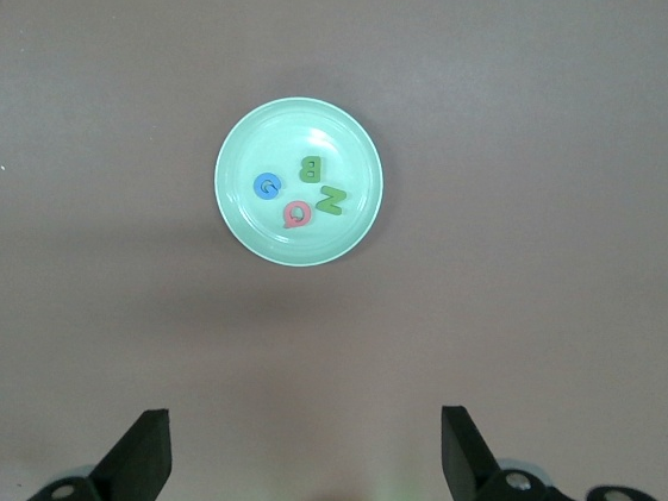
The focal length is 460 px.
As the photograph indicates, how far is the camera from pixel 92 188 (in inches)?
22.69

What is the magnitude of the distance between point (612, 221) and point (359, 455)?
0.45m

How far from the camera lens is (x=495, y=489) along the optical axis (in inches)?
4.00

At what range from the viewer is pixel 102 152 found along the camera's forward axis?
1.858 ft

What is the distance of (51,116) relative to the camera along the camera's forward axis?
559 mm

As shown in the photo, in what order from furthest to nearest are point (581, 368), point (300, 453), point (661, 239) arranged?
point (300, 453)
point (581, 368)
point (661, 239)

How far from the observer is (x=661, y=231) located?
0.56m

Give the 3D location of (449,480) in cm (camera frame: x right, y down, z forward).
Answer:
(3.5, 7.0, 14.0)

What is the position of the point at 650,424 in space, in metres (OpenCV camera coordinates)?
(0.431, 0.237, 0.620)

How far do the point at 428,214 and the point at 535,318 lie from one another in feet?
0.65

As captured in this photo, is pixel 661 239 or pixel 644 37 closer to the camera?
pixel 644 37

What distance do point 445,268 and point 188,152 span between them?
0.35 metres

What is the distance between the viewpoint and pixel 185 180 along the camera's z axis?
1.872 ft

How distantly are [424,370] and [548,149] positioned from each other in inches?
12.60

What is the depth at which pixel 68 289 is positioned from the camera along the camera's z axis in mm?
606

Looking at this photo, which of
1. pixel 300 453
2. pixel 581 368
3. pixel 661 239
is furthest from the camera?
pixel 300 453

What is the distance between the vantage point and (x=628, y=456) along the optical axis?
63.1cm

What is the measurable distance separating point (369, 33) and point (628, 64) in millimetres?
301

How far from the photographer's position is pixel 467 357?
0.61m

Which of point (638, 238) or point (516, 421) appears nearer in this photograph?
point (638, 238)

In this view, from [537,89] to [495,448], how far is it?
0.47 m

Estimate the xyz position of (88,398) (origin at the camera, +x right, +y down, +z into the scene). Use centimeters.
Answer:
(-34.1, 20.5, 63.8)
